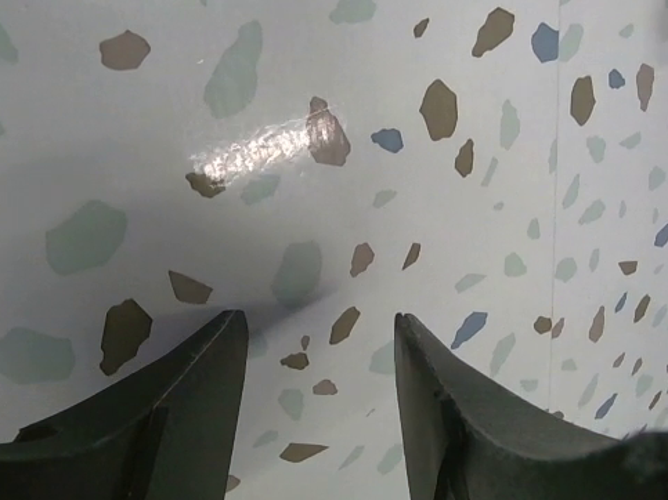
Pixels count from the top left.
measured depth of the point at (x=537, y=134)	19.1 centimeters
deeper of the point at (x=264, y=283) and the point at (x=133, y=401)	The point at (x=264, y=283)
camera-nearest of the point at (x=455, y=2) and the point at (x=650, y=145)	The point at (x=455, y=2)
